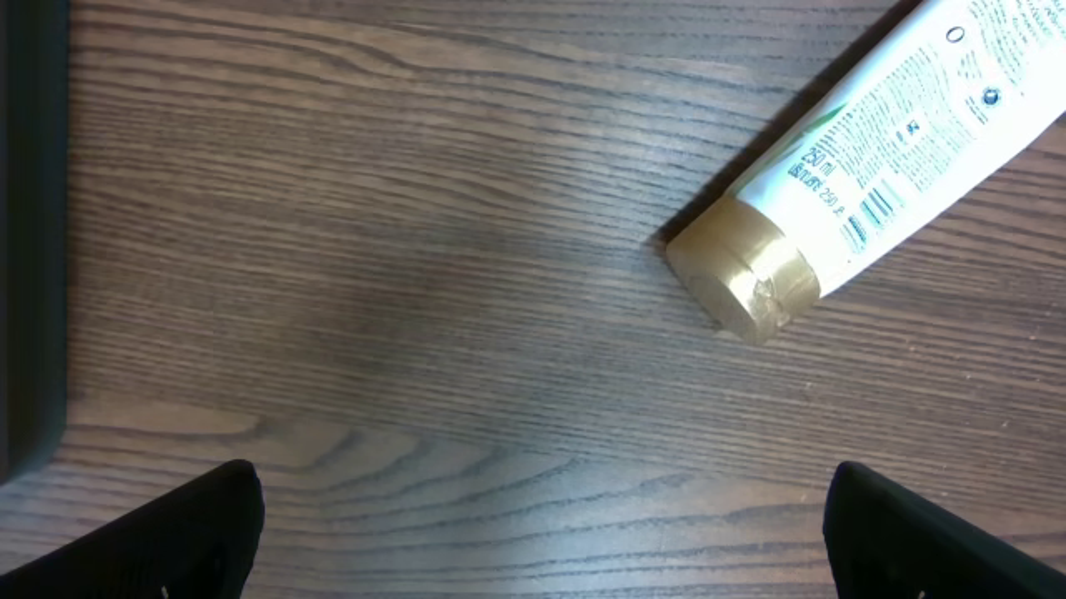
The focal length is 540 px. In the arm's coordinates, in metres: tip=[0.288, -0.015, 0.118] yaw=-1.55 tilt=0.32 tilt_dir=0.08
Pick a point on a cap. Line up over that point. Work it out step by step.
Cap: pixel (738, 263)
Where the gripper would land: (539, 340)
Error right in the image: about 0.064 m
Error up in the image: about 0.036 m
Image right, in the arm's axes = (cos(yaw), sin(yaw)) = (cos(-1.55), sin(-1.55)) = (0.021, -1.000)
Image up, in the arm's axes = (-sin(yaw), cos(yaw)) = (1.000, 0.021)
Move = error right * image right + error up * image up = 0.064 * (0.021, -1.000) + 0.036 * (1.000, 0.021) = (0.037, -0.063) m
Target = tip + move = (0.288, -0.015) + (0.037, -0.063) = (0.325, -0.078) m
Distance to move = sqrt(0.037^2 + (-0.063)^2) = 0.073 m
Lined up to begin with (within 0.02 m)? 0.073 >= 0.02, so no
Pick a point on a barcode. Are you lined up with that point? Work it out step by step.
Barcode: pixel (878, 208)
Where the gripper would land: (539, 340)
Error right in the image: about 0.108 m
Error up in the image: about 0.053 m
Image right, in the arm's axes = (cos(yaw), sin(yaw)) = (cos(-1.55), sin(-1.55)) = (0.021, -1.000)
Image up, in the arm's axes = (-sin(yaw), cos(yaw)) = (1.000, 0.021)
Move = error right * image right + error up * image up = 0.108 * (0.021, -1.000) + 0.053 * (1.000, 0.021) = (0.055, -0.107) m
Target = tip + move = (0.288, -0.015) + (0.055, -0.107) = (0.343, -0.122) m
Distance to move = sqrt(0.055^2 + (-0.107)^2) = 0.120 m
Lined up (within 0.02 m)? 0.120 >= 0.02, so no
